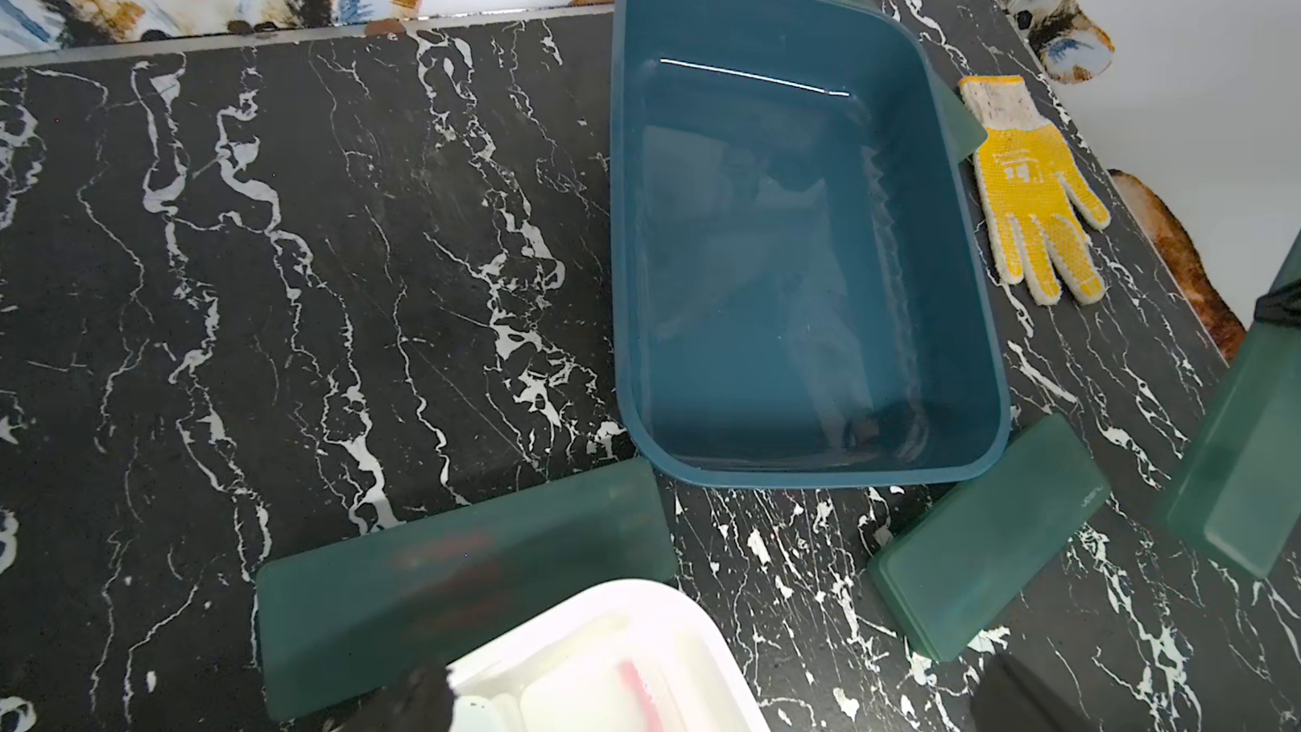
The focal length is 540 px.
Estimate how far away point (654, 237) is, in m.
0.388
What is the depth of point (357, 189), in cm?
34.8
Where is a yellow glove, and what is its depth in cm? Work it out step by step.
Position in the image: (1028, 177)
Edge pixels: (1017, 75), (1059, 274)
Span in pixels = √((1059 - 1017)² + (274 - 75)²) = 203 px
Real span ≈ 20.6 cm
Depth = focal length · real span / span in pixels = 540 · 20.6 / 203 = 54.8 cm
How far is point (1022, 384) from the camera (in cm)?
44.7
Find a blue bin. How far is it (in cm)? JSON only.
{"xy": [808, 345], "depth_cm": 39.7}
